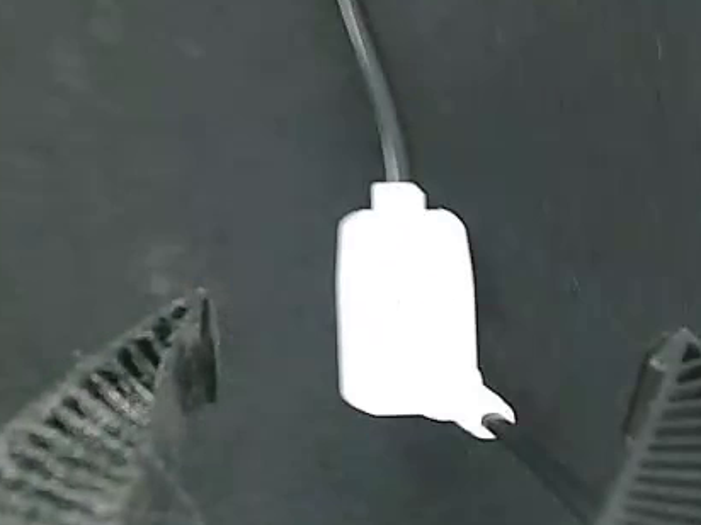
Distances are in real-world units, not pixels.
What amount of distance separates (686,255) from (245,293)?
0.128 metres

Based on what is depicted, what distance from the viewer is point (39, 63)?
19.3cm

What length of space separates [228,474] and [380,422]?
43 mm

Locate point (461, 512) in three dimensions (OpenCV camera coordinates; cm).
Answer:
(3.0, 6.7, 21.8)

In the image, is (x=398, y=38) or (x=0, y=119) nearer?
(x=0, y=119)

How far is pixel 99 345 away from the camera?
0.193 m

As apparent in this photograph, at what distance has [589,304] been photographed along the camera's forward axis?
229mm

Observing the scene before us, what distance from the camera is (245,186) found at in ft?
0.669

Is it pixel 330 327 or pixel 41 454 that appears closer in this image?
pixel 41 454

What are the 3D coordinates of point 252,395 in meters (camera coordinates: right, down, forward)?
(-0.025, 0.034, 0.199)

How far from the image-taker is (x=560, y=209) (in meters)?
0.226

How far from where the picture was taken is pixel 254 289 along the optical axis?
201 millimetres

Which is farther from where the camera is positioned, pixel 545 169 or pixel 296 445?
pixel 545 169

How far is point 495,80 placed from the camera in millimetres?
222

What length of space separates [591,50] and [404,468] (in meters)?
0.129

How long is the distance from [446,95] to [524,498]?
0.113 m

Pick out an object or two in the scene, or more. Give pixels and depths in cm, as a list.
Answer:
- white plug [404,299]: 19.8 cm

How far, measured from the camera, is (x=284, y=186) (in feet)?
0.678
